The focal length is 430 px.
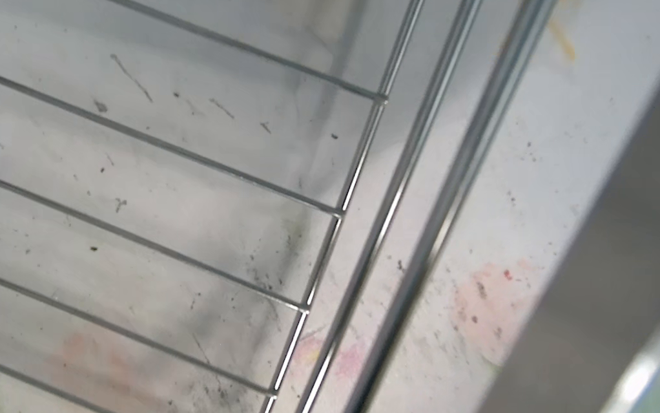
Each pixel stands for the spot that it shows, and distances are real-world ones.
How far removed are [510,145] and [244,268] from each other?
0.311 ft

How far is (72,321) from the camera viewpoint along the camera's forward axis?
163mm

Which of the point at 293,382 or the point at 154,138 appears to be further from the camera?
the point at 293,382

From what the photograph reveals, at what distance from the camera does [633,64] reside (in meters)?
0.133

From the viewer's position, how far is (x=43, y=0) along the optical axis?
0.438 ft

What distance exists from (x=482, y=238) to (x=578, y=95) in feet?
0.157

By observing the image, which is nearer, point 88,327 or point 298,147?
point 298,147

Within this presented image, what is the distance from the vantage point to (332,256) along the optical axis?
0.152m

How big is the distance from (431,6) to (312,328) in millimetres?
106

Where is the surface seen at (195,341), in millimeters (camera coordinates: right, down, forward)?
(-52, 49, 163)

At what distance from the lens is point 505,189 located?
0.144m

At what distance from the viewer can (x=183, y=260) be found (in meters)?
0.153

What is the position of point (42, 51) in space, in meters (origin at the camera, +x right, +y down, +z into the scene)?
(-0.096, -0.048, 0.137)

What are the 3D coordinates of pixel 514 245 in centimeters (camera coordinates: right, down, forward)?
(5.9, 1.2, 14.8)

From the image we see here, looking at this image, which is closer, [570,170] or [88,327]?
[570,170]

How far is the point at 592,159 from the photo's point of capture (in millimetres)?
140

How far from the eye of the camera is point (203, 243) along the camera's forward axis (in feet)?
0.500

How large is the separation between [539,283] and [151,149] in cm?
13.6

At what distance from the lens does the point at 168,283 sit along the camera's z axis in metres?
0.157

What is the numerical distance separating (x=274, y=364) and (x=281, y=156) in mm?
74

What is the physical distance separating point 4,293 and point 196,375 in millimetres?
83
